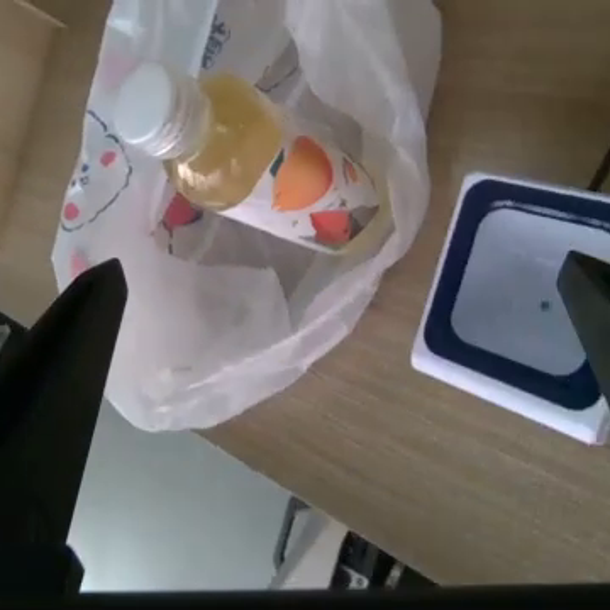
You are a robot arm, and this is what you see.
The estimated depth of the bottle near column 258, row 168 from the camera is 0.26 m.
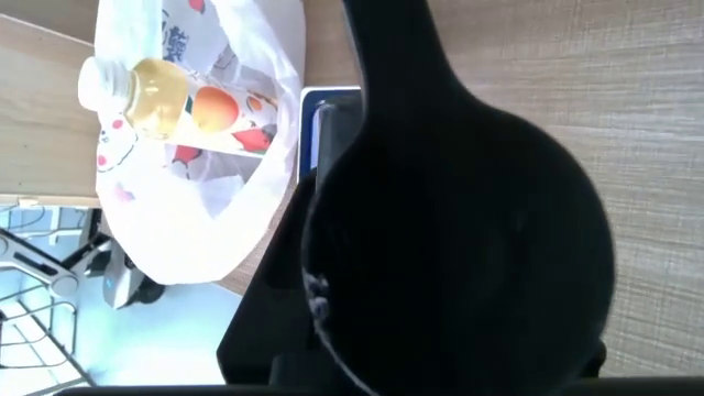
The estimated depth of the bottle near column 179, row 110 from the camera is 0.28 m.
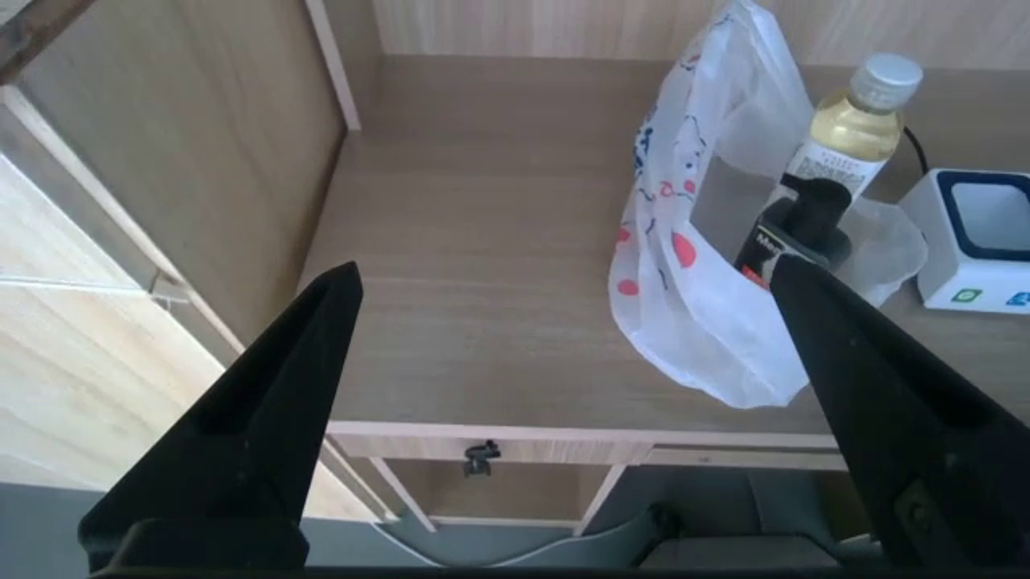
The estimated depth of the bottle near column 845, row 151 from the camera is 0.39 m.
